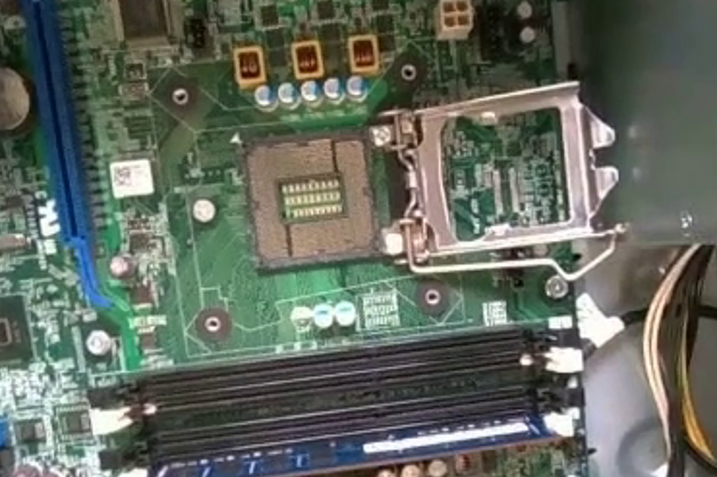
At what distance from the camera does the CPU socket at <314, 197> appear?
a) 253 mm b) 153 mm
a
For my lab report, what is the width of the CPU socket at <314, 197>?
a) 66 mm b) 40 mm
b
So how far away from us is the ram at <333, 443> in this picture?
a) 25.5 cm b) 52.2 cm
a
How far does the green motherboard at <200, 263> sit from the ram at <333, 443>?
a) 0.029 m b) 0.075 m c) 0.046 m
b
